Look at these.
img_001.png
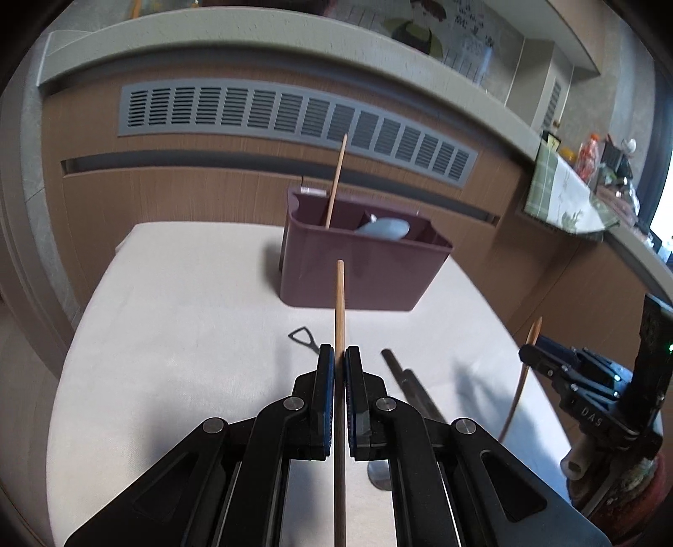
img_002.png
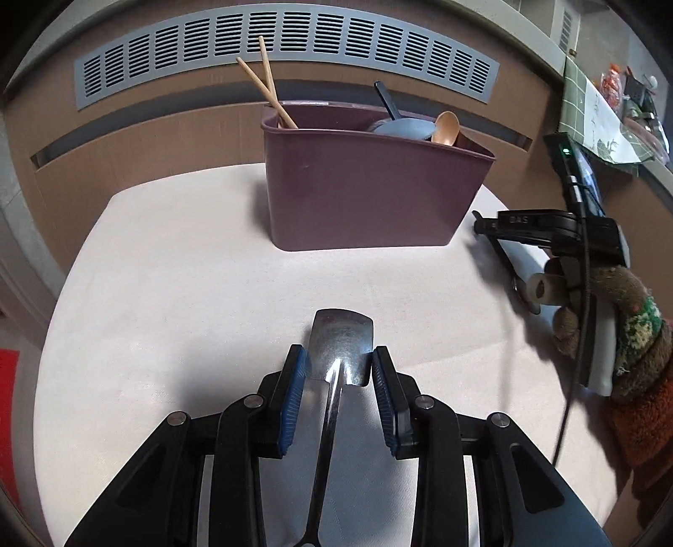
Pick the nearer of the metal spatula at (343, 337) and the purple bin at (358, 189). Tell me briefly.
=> Should be the metal spatula.
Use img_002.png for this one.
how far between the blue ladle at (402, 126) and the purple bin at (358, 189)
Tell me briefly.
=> Close to 58 mm.
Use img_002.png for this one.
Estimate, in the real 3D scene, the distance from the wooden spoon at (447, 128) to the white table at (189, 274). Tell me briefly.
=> About 269 mm, straight-line.
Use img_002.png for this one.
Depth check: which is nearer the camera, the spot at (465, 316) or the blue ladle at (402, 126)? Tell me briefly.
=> Should be the blue ladle at (402, 126).
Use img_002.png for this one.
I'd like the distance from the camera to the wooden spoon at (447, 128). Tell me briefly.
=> I'd estimate 204 mm.
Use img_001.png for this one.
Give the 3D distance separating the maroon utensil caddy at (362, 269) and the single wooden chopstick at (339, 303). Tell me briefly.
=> About 120 mm apart.
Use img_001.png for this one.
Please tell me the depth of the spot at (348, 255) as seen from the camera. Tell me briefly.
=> The depth is 250 mm.
